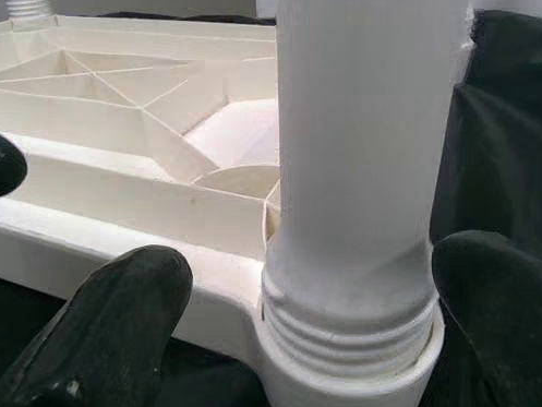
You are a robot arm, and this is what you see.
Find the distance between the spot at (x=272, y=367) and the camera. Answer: 4.6 inches.
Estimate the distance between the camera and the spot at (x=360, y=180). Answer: 3.4 inches.
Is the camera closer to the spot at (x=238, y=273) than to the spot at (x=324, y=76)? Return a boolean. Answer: False
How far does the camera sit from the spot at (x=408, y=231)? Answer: 3.7 inches.
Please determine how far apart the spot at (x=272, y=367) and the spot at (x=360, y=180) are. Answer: 2.4 inches.
